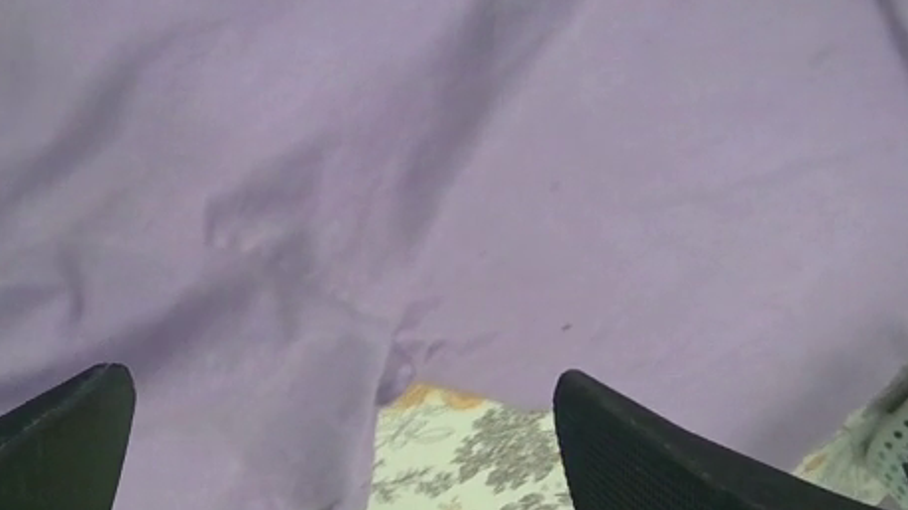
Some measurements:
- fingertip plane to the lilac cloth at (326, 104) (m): 0.11
